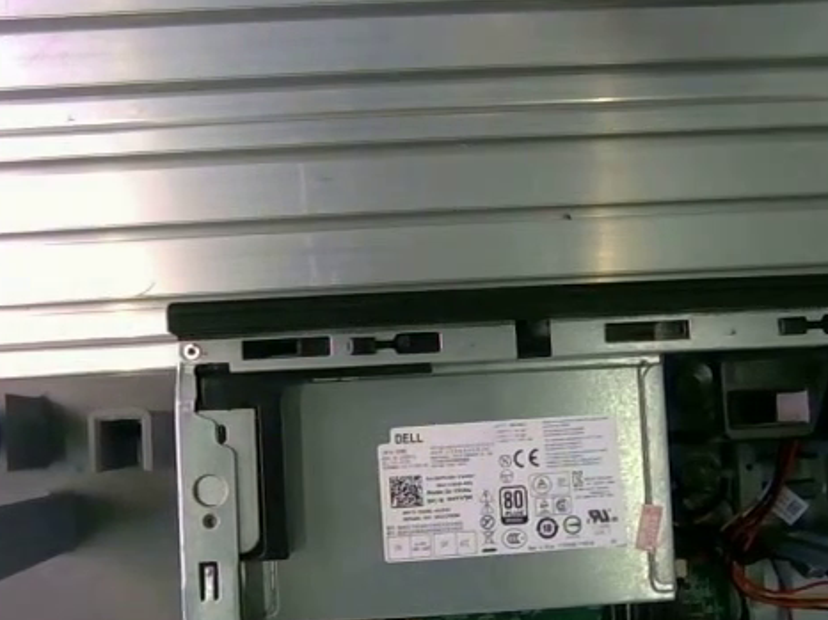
Does the white sticker at (496, 487) measure less than 9 cm from side to side?
=> Yes.
How long is the white sticker at (496, 487), as best you can tell, in cm?
=> 7.7
What's the depth of the white sticker at (496, 487) in this frame, in cm?
=> 22.4
